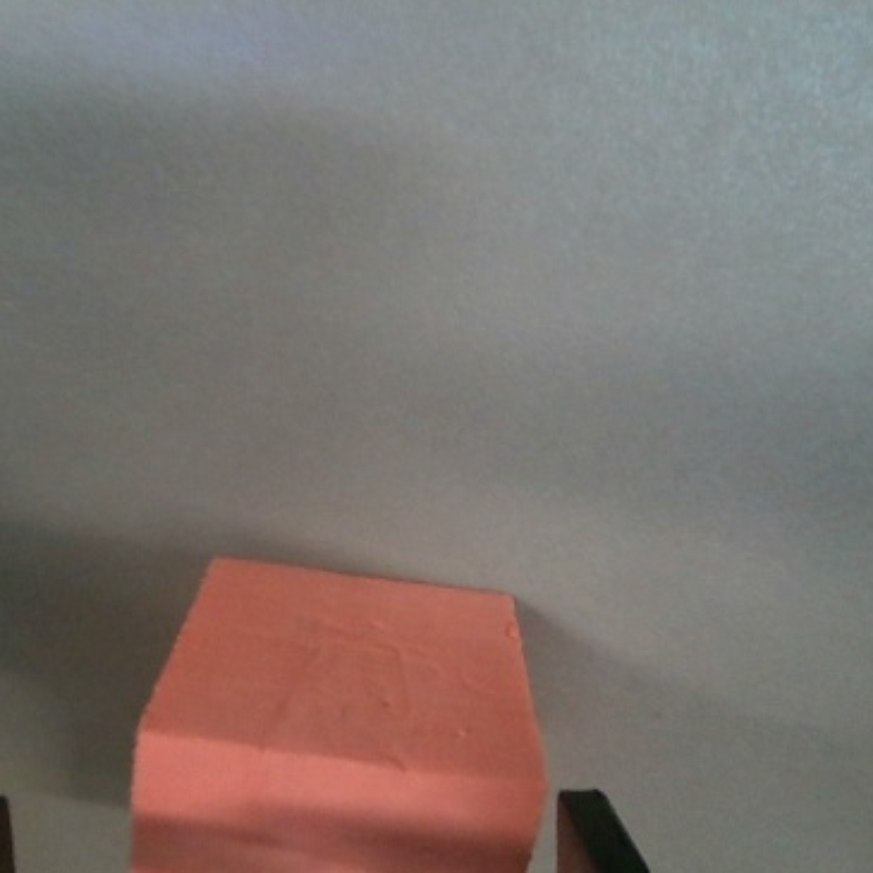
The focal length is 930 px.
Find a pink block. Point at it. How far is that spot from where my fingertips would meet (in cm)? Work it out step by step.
Where the fingertips would meet: at (286, 804), depth: about 16.4 cm
Pink block: at (338, 756), depth: about 13.8 cm
Ahead = object depth - fingertip depth = 13.8 - 16.4 = -2.6 cm
Right of the fingertips: about 0.9 cm
Down from the fingertips: about -1.7 cm
Total distance = sqrt(ahead^2 + right^2 + down^2) = sqrt((-2.6)^2 + 0.9^2 + (-1.7)^2) = 3.2 cm
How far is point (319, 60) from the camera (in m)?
0.15
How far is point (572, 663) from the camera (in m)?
0.19
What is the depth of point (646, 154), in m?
0.16
